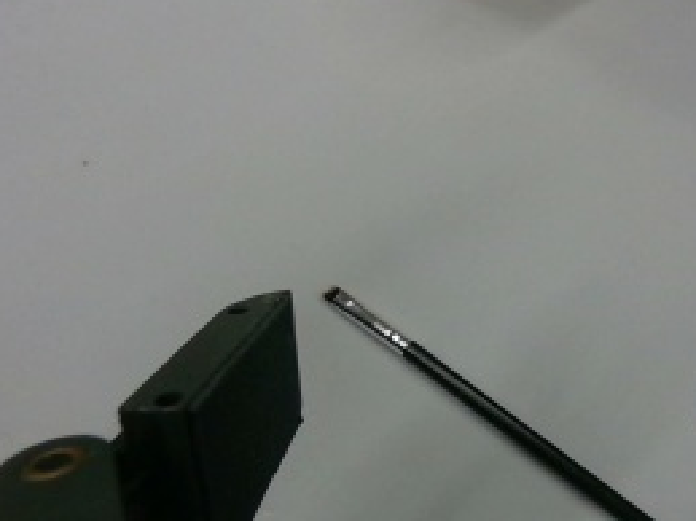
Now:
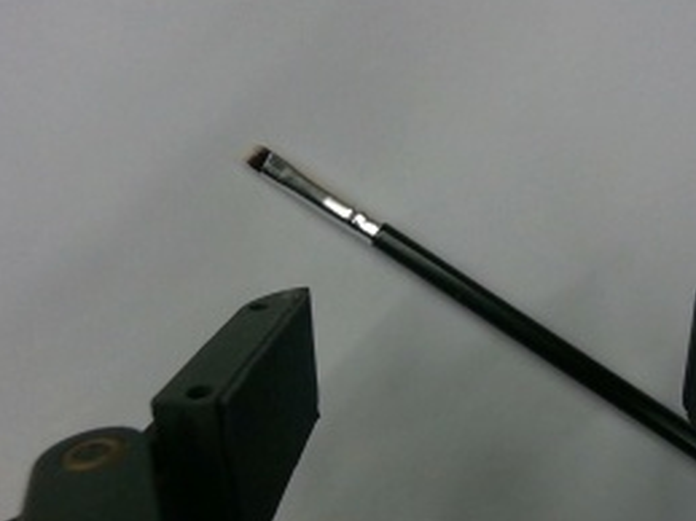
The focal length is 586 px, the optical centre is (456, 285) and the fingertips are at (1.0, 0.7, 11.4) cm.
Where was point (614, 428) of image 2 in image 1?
out of view
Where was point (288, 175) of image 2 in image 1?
[351, 306]
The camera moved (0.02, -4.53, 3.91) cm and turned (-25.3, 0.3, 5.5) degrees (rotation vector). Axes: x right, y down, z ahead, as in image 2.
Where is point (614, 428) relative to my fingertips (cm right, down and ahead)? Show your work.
In image 1: out of view, so can't triangulate
Depth by eye ≈ 12.3 cm
Right of the camera = (x - centre x) * depth / focal length = (614 - 456) * 12.3 / 586 = 3.3 cm
Down from the camera = (y - centre y) * depth / focal length = (428 - 285) * 12.3 / 586 = 3.0 cm
Offset = (right, down, depth) - fingertips = (3.3, 3.0, 12.3) - (1.0, 0.7, 11.4) = (2.3, 2.3, 0.9) cm
Between the fingers? no
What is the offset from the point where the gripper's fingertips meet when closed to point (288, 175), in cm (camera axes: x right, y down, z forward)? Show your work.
In image 1: (351, 306)
Lens distortion: small
With the camera's turn undone = (351, 306) rotated by (25.3, -0.3, -5.5) degrees = (328, 45)
Shift in y = 45 - 175 = -130 px
Pixels from centre = 45 - 285 = -240 px
Depth = (focal length * move down - pixels from centre * move ahead) / shift = (586 * (-4.53) - (-240) * 3.91) / (-130) = (-2654.58 - (-938.4)) / (-130) = -1716.18 / (-130) = 13.2 cm
Right of the camera = (x - centre x) * depth / focal length = (288 - 456) * 13.2 / 586 = -3.8 cm
Down from the camera = (y - centre y) * depth / focal length = (175 - 285) * 13.2 / 586 = -2.5 cm
Offset = (right, down, depth) - fingertips = (-3.8, -2.5, 13.2) - (1.0, 0.7, 11.4) = (-4.8, -3.2, 1.8) cm
Between the fingers? no
